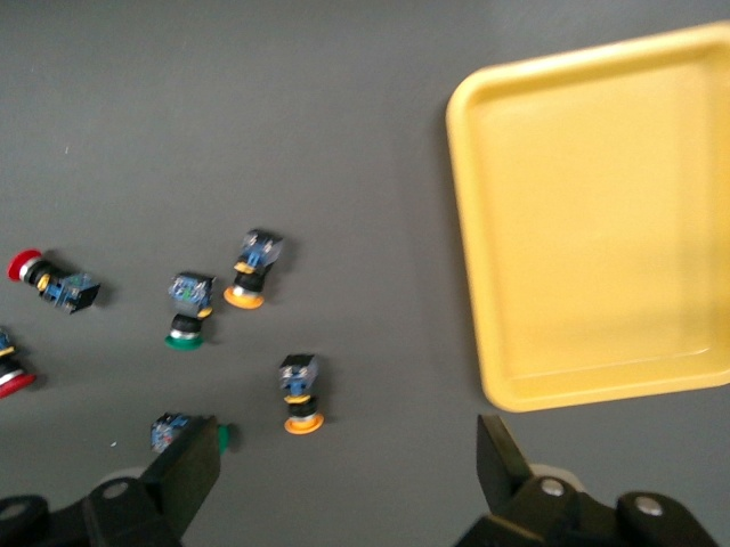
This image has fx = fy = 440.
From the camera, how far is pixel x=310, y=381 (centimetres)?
46.6

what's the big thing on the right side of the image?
a yellow tray

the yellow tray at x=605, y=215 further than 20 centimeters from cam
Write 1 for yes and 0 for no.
1

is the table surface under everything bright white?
no, it's grey

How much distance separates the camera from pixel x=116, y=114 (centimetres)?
43.9

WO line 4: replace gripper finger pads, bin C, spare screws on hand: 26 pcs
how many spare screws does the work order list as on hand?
26 pcs

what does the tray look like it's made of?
It looks like molded plastic.

